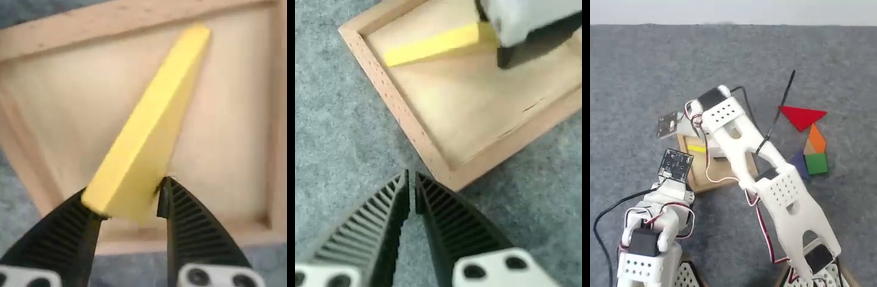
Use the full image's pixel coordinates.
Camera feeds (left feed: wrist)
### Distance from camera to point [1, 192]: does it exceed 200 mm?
No.

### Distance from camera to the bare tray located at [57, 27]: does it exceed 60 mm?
Yes.

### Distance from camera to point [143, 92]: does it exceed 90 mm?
Yes.

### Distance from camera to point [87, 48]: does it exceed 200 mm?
No.

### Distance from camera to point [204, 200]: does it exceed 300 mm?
No.

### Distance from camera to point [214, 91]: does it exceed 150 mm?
No.

